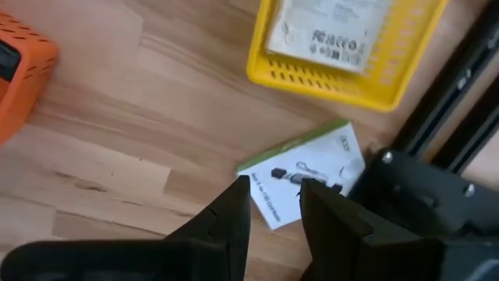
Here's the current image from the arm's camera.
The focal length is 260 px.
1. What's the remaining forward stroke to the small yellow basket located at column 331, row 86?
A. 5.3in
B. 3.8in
B
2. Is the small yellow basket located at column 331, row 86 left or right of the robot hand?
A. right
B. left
A
